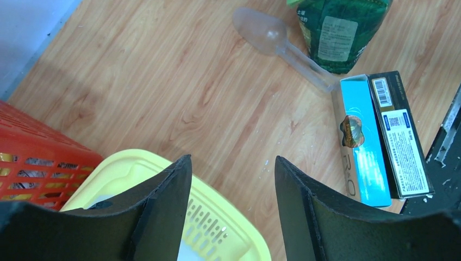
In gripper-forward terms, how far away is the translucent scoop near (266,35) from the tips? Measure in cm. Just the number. 32
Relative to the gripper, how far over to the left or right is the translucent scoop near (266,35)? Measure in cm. 6 to the right
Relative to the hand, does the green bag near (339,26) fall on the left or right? right
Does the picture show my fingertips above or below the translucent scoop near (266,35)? below
